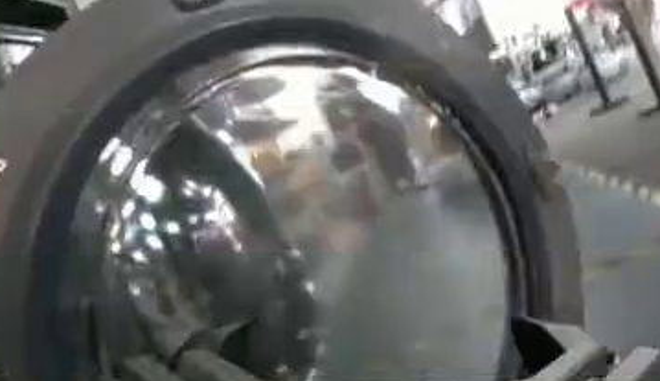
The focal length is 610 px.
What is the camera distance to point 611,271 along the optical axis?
1.728m

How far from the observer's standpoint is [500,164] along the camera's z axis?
0.534m

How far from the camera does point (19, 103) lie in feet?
1.342

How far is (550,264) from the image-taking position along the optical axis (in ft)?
1.759

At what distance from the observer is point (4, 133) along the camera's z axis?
15.91 inches

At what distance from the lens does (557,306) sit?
21.15 inches

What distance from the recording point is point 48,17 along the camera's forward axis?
68.1 centimetres

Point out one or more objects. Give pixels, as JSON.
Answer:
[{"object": "door", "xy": [263, 216]}]

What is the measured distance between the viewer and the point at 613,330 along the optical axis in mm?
1382
